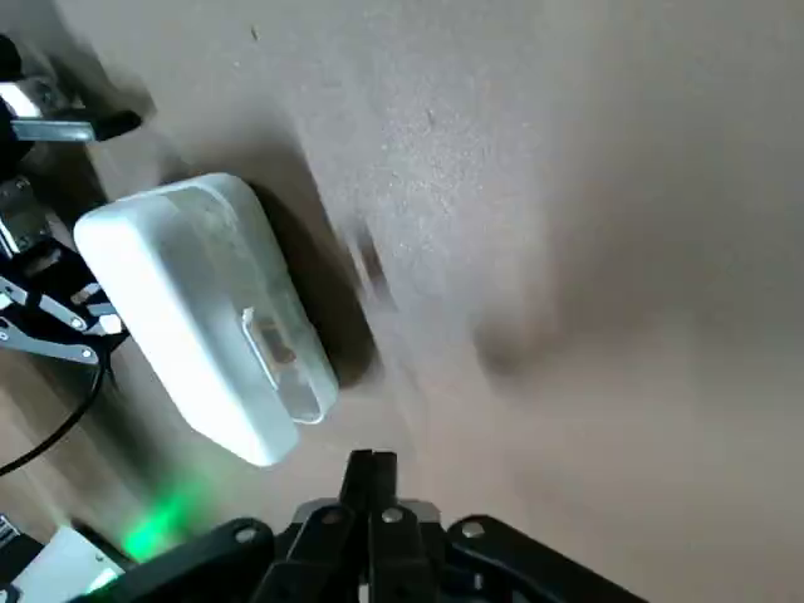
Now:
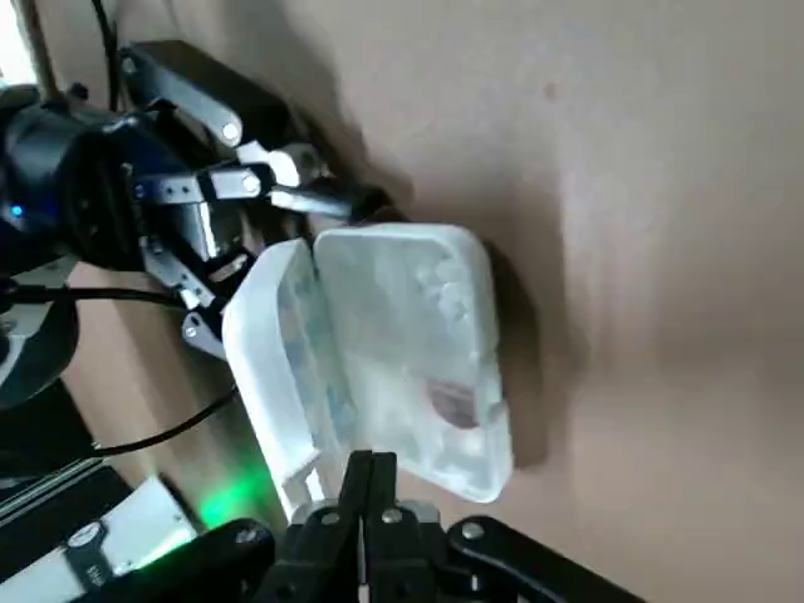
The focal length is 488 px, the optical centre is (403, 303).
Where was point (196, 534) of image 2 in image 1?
[123, 570]
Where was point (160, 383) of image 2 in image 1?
[42, 418]
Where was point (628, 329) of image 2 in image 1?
[375, 232]
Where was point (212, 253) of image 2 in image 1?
[15, 248]
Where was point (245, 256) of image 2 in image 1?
[60, 251]
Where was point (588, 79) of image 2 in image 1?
[275, 18]
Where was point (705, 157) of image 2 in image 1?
[371, 68]
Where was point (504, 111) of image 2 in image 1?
[227, 59]
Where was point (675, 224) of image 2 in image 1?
[372, 130]
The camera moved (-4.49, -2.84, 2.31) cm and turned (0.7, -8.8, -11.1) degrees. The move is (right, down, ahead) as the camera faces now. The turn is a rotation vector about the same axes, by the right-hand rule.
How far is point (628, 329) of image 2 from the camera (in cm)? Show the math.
Match in image 1: (375, 232)
Lens distortion: small
Corrected for the turn = (375, 232) rotated by (-0.7, 8.8, 11.1) degrees = (463, 241)
Disparity in x = 463 − 628 = -165 px
Pixels from centre = 463 − 403 = 60 px
Depth = (focal length × move right − pixels from centre × move ahead) / disparity = (488 × (-4.49) − 60 × 2.31) / (-165) = (-2191.12 − 138.6) / (-165) = -2329.72 / (-165) = 14.1 cm
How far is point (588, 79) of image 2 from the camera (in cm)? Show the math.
Match in image 1: (275, 18)
Lens distortion: small
Corrected for the turn = (275, 18) rotated by (-0.7, 8.8, 11.1) degrees = (407, 20)
Disparity in x = 407 − 588 = -181 px
Pixels from centre = 407 − 403 = 4 px
Depth = (focal length × move right − pixels from centre × move ahead) / disparity = (488 × (-4.49) − 4 × 2.31) / (-181) = (-2191.12 − 9.24) / (-181) = -2200.36 / (-181) = 12.2 cm
